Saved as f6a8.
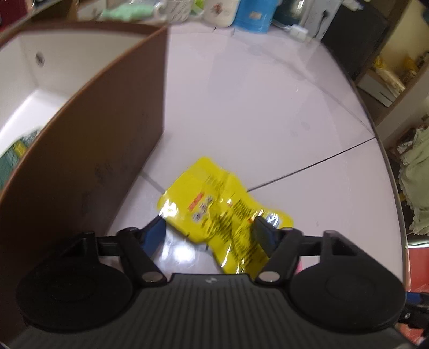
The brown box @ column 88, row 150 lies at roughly 8.8 cm from the camera.
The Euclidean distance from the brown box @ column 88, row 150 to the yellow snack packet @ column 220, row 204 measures 10.4 cm.
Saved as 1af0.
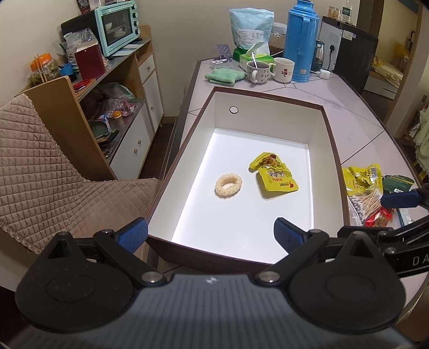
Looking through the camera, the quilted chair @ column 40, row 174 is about 53.9 cm away.
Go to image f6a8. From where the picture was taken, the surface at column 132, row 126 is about 12.9 cm away.
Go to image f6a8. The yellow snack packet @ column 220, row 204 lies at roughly 15.7 cm from the camera.
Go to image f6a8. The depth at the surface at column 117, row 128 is 11.0 cm.
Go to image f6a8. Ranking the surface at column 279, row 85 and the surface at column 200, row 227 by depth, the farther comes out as the surface at column 279, row 85.
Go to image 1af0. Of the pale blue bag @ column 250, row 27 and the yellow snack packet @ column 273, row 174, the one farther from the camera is the pale blue bag.
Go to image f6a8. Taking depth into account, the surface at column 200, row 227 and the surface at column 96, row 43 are 18.0 cm apart.
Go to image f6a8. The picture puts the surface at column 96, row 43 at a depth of 12.6 cm.
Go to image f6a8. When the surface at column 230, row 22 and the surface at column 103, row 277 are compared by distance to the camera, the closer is the surface at column 103, row 277.
